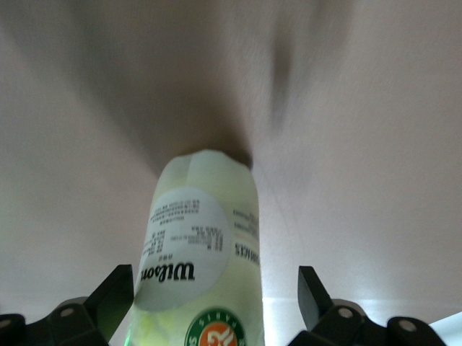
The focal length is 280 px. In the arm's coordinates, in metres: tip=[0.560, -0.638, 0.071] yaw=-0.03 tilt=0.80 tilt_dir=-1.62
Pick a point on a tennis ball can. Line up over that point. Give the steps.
Tennis ball can: at (202, 267)
Where the gripper would land: (220, 175)
Gap right in the image ≈ -0.004 m
Gap up in the image ≈ 0.034 m, ignoring height (the point only appears below the landing spot because of the viewpoint)
Image right, in the arm's axes = (cos(yaw), sin(yaw)) = (cos(-0.03), sin(-0.03)) = (1.000, -0.030)
Image up, in the arm's axes = (-sin(yaw), cos(yaw)) = (0.030, 1.000)
Move = gap right × image right + gap up × image up = -0.004 × (1.000, -0.030) + 0.034 × (0.030, 1.000) = (-0.003, 0.034) m
New position = tip + move = (0.560, -0.638) + (-0.003, 0.034) = (0.557, -0.604) m
Length of the move = √((-0.003)² + 0.034²) = 0.034 m
Lined up to begin with (within 0.02 m)? 0.034 ≥ 0.02, so no
